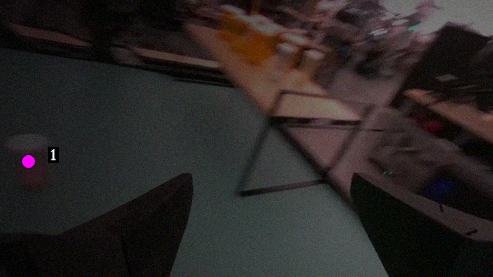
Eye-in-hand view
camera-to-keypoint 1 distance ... 0.256 m
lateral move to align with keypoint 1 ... Left 0.239 m
